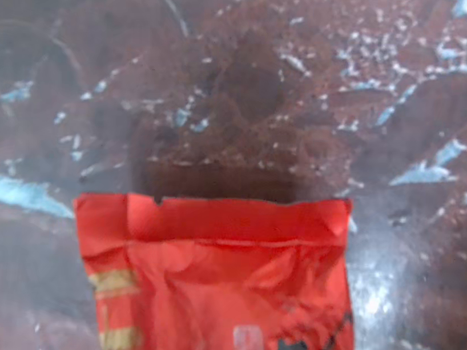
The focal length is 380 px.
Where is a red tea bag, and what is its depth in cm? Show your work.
Location: (220, 281)
Opposite edges: (101, 343), (353, 343)
Apparent size = 353 − 101 = 252 px
True size ≈ 4.7 cm
Depth = focal length × true size ÷ apparent size = 380 × 4.7 ÷ 252 = 7.1 cm
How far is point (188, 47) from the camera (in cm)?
8.6
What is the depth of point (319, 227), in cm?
7.0
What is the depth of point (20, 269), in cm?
10.4
